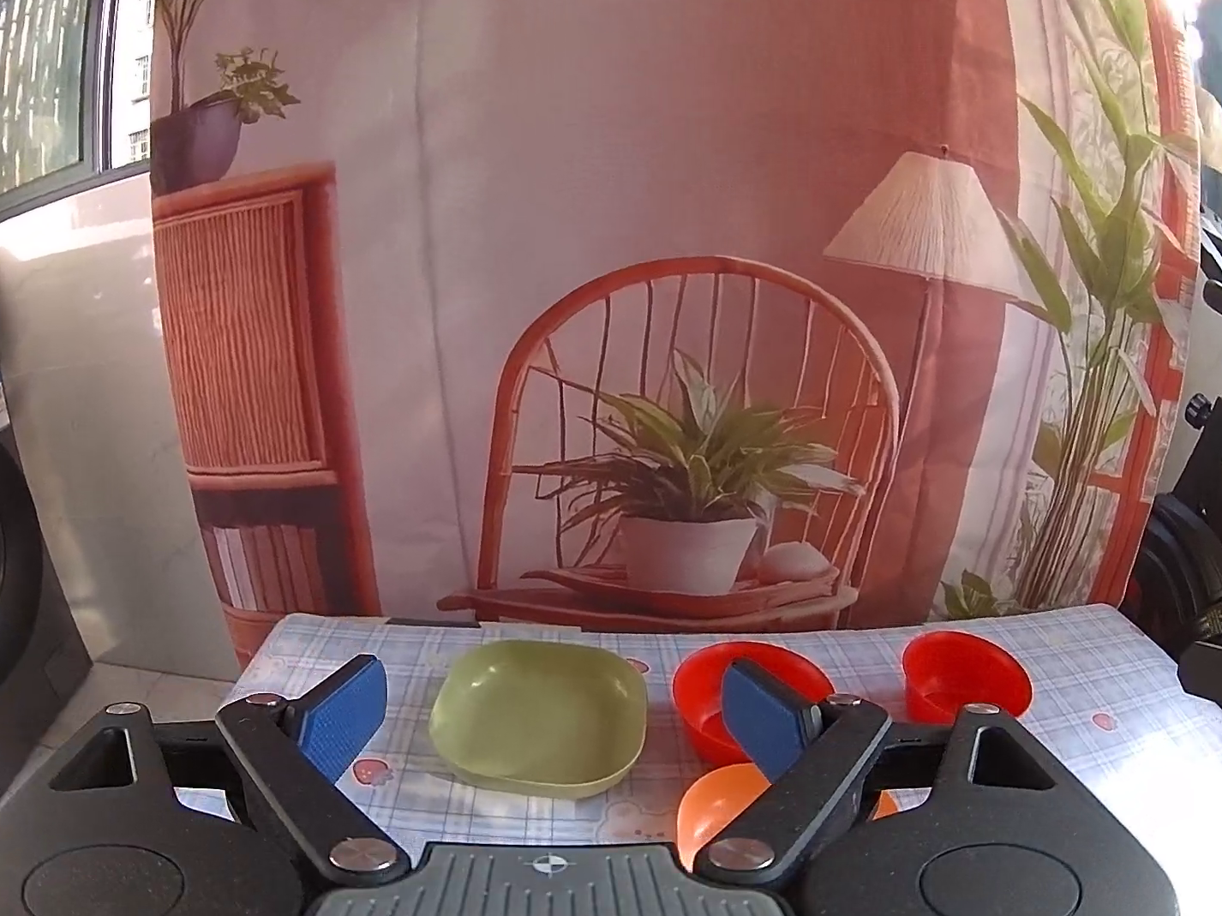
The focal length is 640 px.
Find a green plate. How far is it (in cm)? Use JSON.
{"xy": [537, 719], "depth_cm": 46.7}
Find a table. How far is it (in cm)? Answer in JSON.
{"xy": [1078, 670], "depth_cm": 46.9}
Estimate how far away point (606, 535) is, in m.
0.648
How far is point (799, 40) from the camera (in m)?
0.425
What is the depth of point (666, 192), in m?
0.498
